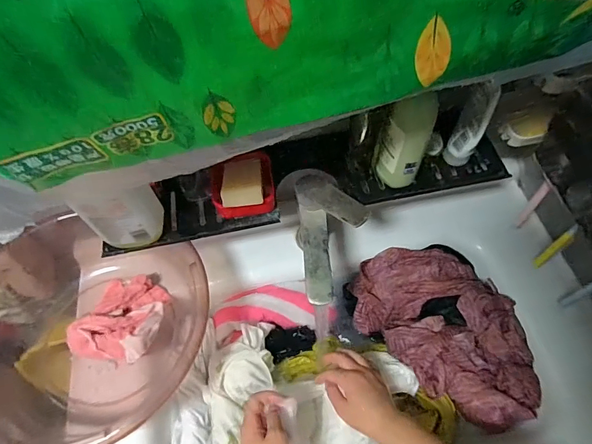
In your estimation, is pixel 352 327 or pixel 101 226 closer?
pixel 101 226

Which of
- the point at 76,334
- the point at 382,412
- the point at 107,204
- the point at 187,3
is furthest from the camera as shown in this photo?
the point at 76,334

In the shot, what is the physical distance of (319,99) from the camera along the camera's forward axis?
29.6 cm

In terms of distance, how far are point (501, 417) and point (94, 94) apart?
63.2cm

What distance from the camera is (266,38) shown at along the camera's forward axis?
230 mm

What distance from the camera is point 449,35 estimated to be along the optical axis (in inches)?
10.61

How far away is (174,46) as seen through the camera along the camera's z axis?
215mm

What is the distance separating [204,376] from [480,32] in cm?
58.2

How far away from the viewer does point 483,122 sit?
1.610 feet

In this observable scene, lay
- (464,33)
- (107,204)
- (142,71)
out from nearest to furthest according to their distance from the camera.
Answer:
(142,71)
(464,33)
(107,204)

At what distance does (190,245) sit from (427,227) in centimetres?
41.7

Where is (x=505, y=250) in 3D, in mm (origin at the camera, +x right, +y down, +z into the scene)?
(365, 50, 667)

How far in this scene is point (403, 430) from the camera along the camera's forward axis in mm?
459

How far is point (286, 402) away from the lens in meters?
0.502

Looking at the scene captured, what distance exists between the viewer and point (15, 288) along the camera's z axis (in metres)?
0.586

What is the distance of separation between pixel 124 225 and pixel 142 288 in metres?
0.176

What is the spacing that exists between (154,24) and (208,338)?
1.765ft

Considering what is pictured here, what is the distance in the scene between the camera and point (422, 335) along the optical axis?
1.892 ft

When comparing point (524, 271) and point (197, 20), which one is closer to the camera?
point (197, 20)

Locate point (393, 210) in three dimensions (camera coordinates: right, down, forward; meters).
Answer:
(0.179, -0.021, 0.704)

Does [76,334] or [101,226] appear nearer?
[101,226]

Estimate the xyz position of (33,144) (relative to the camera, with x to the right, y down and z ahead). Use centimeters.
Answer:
(-16.8, -5.0, 24.6)

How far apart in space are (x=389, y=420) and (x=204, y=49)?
0.459 metres
